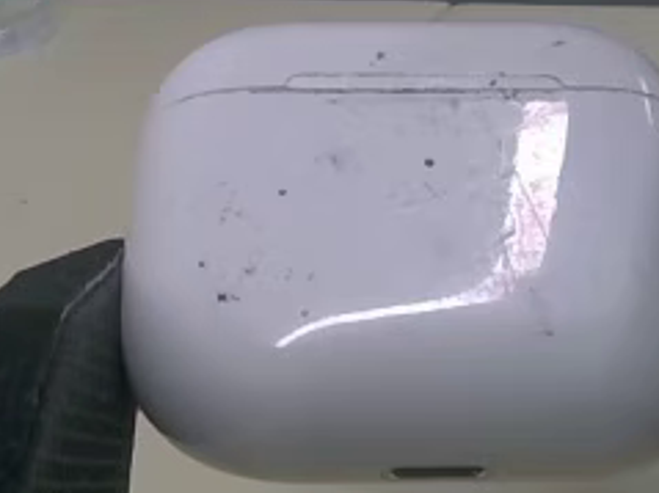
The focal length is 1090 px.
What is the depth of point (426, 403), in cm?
8.1
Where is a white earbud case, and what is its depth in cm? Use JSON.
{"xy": [431, 249], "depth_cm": 8.3}
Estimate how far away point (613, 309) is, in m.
0.080
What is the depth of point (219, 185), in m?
0.088
